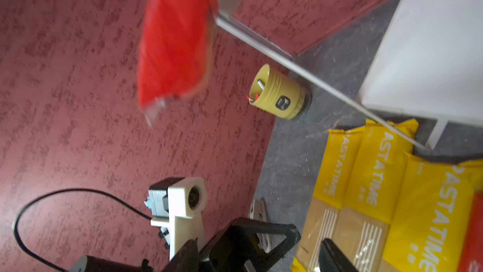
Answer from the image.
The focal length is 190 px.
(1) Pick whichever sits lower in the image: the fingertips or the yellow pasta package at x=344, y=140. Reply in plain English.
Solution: The fingertips are lower in the image.
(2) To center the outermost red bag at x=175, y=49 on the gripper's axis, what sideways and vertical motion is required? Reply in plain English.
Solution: The in-plane displacement from the gripper axis to the outermost red bag at x=175, y=49 amounts to 3.1 cm to the left and 8.4 cm up.
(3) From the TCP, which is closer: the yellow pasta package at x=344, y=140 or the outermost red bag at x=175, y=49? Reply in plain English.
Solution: Checking the yellow pasta package at x=344, y=140 against the outermost red bag at x=175, y=49, the one nearer my gripper is the outermost red bag.
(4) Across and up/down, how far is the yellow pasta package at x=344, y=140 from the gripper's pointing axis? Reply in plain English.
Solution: In gripper coordinates, pointing the fingers straight at the yellow pasta package at x=344, y=140 calls for a shift of 17.9 cm to the right and 8.8 cm down.
